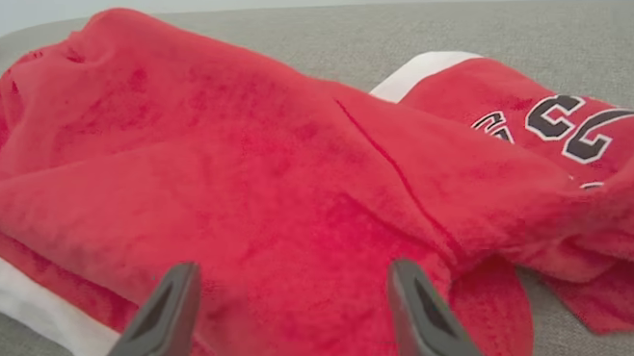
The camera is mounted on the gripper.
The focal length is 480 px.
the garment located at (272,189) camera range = 6.0 inches
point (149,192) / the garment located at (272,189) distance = 1.6 inches
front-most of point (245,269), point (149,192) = point (245,269)
